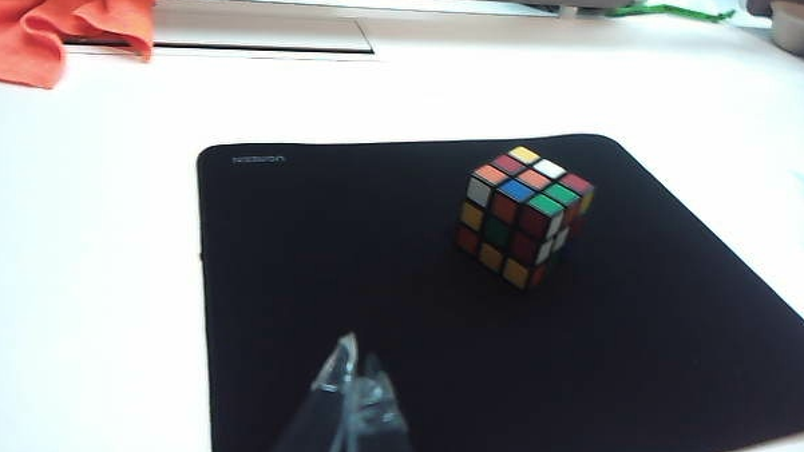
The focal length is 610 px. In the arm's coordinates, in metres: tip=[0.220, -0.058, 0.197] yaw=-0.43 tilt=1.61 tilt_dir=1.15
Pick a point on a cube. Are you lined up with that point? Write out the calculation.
Cube: at (525, 207)
Where the gripper would land if lowered straight down: below the image
Offset right in the image ≈ 0.083 m
Offset up in the image ≈ 0.225 m
Image right, in the arm's axes = (cos(yaw), sin(yaw)) = (cos(-0.43), sin(-0.43)) = (0.909, -0.417)
Image up, in the arm's axes = (-sin(yaw), cos(yaw)) = (0.417, 0.909)
Move = offset right × image right + offset up × image up = 0.083 × (0.909, -0.417) + 0.225 × (0.417, 0.909) = (0.169, 0.170) m
New position = tip + move = (0.220, -0.058) + (0.169, 0.170) = (0.389, 0.112) m
Distance to move = √(0.169² + 0.170²) = 0.240 m
Lined up (within 0.02 m)? 0.240 ≥ 0.02, so no
